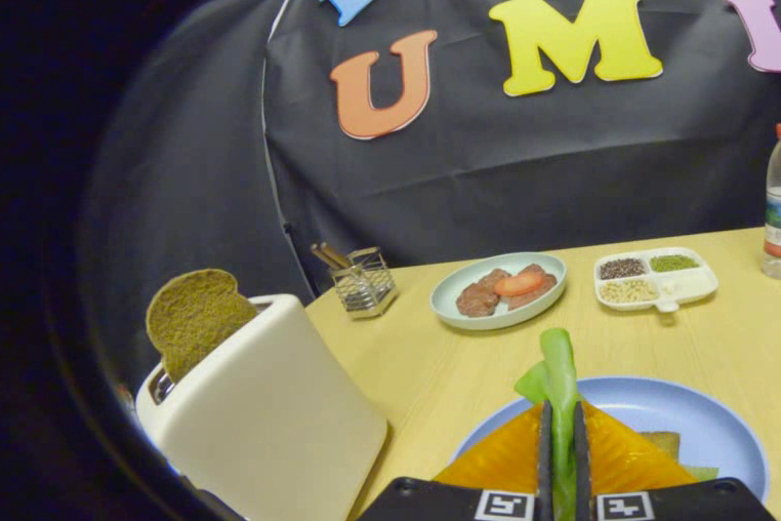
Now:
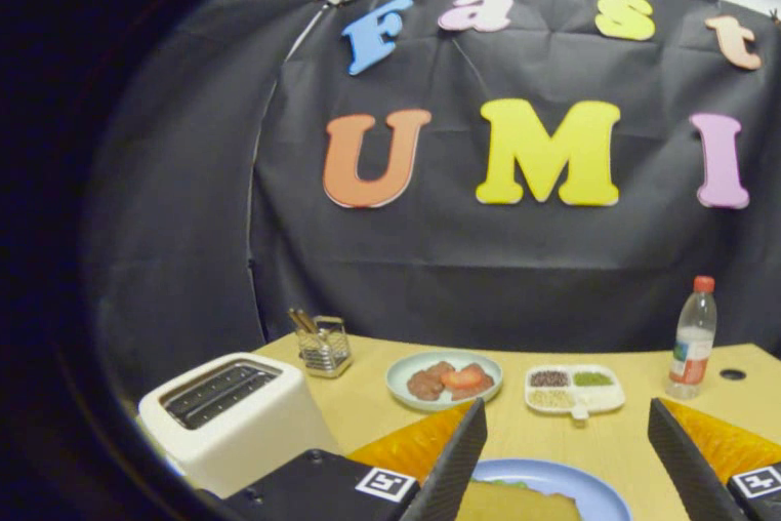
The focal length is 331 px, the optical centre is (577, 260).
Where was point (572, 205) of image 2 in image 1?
[613, 81]
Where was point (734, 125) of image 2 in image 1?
[766, 0]
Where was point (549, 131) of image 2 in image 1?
[569, 17]
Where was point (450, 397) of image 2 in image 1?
[507, 308]
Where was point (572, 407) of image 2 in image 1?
[656, 299]
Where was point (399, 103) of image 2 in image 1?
[399, 32]
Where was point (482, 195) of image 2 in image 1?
[511, 89]
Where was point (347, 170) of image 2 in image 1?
[362, 105]
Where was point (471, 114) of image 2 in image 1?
[480, 20]
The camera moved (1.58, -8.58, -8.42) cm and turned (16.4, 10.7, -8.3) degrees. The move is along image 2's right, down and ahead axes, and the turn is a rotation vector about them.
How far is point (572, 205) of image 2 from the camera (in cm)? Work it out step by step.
In image 1: (613, 81)
Lens distortion: too large to triangulate
Estimated depth ≈ 81.7 cm
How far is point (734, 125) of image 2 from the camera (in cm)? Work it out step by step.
In image 1: (766, 0)
Lens distortion: too large to triangulate
Estimated depth ≈ 80.3 cm
